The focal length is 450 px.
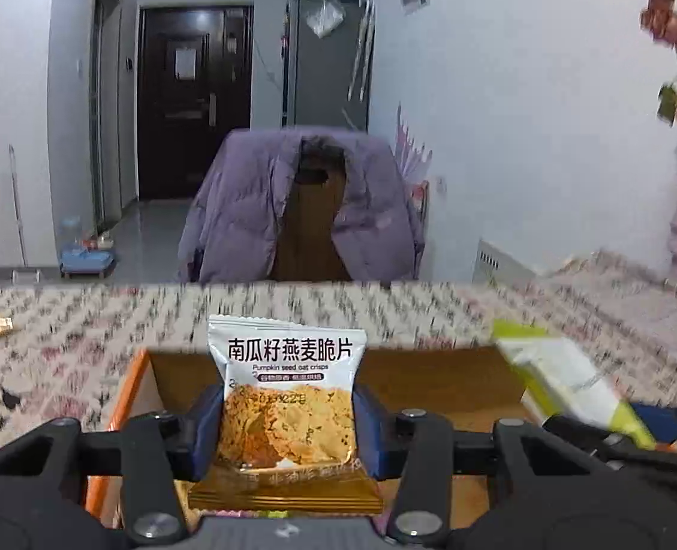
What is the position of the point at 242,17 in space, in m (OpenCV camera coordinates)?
(-0.910, -2.638, 3.958)

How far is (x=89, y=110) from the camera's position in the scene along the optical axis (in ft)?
9.149

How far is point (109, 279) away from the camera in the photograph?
2.413 m

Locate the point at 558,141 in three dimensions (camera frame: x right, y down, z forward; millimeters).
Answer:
(630, -375, 1124)

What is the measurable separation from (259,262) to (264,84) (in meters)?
3.755

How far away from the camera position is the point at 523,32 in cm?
119.9

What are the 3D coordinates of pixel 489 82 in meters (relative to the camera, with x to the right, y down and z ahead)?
(0.555, -0.684, 1.443)

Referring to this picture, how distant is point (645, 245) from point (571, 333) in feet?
1.688

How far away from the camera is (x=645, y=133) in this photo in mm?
796

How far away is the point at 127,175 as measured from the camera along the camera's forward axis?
397.5 centimetres

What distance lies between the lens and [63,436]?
0.259 ft

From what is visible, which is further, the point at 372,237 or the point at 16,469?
the point at 372,237

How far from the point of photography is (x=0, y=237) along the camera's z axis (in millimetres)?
2160

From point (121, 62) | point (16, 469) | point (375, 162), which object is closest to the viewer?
point (16, 469)

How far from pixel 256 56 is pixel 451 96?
307.4 centimetres

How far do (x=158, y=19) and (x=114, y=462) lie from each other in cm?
482.8

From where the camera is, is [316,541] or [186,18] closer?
[316,541]

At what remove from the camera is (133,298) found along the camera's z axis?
51.8 centimetres

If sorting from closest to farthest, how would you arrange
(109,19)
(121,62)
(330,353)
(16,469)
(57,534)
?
(57,534) → (16,469) → (330,353) → (109,19) → (121,62)

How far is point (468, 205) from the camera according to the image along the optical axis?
1.682 m

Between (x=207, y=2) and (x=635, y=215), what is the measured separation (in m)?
4.358

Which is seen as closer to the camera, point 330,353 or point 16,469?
point 16,469

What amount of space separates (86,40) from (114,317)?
3.074 m
